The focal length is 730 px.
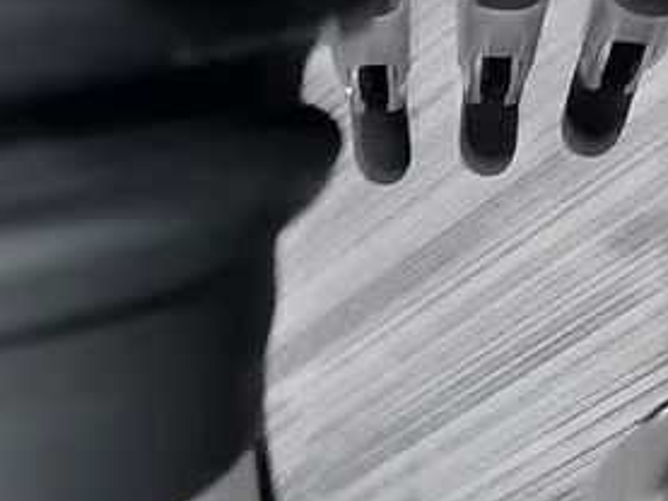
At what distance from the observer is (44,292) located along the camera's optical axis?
5.4 centimetres

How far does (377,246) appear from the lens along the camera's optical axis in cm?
63.1

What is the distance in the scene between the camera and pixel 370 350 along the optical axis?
62.3 centimetres

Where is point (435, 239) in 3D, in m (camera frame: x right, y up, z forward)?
(0.085, 0.009, 0.601)

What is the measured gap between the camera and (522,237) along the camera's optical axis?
561 mm

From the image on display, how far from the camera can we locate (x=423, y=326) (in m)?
0.60

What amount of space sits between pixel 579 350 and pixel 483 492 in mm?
133

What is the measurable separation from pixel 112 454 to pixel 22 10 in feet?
0.11

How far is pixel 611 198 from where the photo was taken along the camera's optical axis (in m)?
0.53

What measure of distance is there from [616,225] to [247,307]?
509 mm

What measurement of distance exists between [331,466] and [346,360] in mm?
88

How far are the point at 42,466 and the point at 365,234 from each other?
580mm

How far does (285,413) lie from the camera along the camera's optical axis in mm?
660

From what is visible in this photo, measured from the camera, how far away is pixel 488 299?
0.57 m

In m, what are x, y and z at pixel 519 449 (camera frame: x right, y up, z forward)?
(0.141, -0.151, 0.545)

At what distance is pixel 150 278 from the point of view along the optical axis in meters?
0.06

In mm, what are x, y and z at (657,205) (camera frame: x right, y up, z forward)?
(237, 33, 507)
